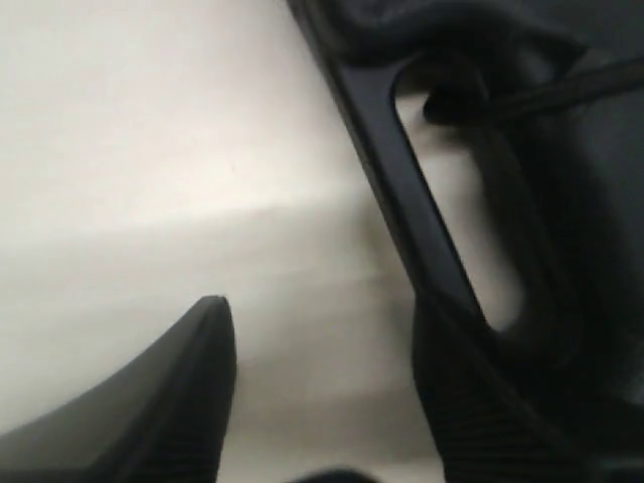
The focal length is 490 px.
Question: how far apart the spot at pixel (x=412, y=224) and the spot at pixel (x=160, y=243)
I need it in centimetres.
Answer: 9.2

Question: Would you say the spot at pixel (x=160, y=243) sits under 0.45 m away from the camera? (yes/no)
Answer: yes

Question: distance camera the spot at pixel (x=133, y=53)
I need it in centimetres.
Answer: 18.3

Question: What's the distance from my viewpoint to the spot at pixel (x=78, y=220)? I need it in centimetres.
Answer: 18.0

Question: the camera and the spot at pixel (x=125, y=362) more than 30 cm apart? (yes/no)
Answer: no

